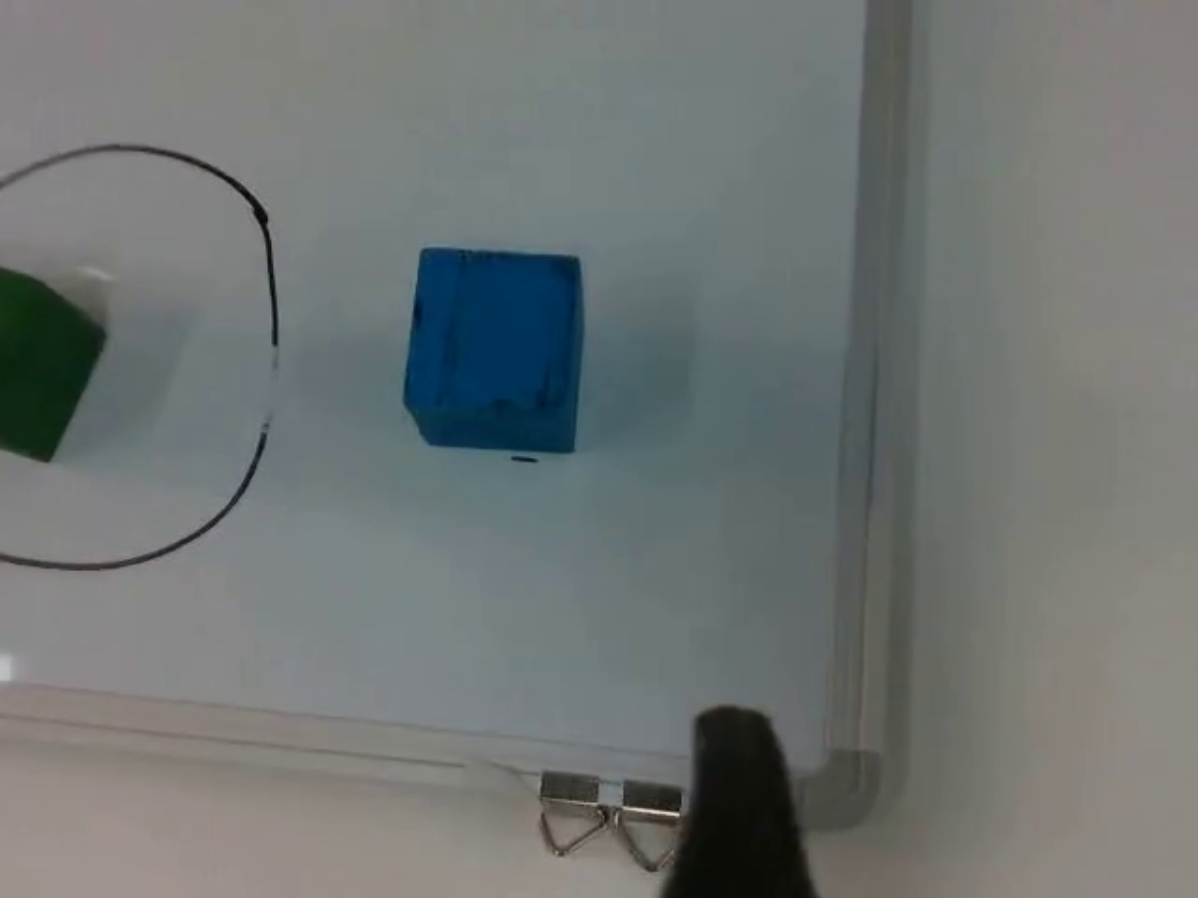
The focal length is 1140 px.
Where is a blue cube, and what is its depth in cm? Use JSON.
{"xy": [496, 317], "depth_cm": 34.3}
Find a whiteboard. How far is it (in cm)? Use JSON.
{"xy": [618, 588], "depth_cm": 37.1}
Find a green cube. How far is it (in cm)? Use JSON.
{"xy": [51, 345], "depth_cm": 37.1}
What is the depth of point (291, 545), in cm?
37.9
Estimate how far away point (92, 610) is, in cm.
37.7
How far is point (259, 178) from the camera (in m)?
0.42
